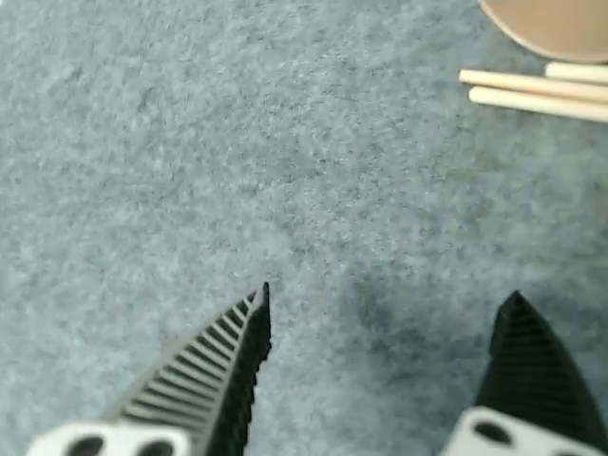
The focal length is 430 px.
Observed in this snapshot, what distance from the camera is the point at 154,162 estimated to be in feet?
0.680

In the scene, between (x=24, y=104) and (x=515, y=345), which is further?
(x=24, y=104)

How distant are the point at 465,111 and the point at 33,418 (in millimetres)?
214

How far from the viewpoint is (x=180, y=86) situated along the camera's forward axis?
0.219m

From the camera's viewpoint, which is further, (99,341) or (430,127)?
(99,341)

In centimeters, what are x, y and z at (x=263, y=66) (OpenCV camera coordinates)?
(-1.8, -7.7, 20.2)

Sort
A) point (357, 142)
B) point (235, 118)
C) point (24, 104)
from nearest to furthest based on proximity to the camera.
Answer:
point (357, 142) → point (235, 118) → point (24, 104)

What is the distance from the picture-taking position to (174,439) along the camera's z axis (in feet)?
0.236

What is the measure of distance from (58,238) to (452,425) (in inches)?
7.64

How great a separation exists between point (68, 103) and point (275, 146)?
5.72 inches

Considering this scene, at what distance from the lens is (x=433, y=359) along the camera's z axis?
0.133 m

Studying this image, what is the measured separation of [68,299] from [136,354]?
5.0 centimetres

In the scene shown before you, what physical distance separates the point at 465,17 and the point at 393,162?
0.219 ft

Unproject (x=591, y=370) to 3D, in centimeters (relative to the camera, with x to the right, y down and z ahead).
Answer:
(7.9, 3.9, 11.7)

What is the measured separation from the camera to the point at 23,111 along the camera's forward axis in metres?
0.265

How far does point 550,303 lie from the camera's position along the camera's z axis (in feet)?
0.415

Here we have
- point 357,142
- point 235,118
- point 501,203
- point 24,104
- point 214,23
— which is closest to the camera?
point 501,203

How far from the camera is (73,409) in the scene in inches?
6.90

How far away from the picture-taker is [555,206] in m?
0.135

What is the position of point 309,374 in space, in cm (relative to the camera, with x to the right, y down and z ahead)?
(0.2, 4.9, 14.5)

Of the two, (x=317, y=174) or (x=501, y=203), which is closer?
(x=501, y=203)

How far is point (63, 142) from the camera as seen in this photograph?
9.39 inches

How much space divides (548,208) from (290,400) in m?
0.104
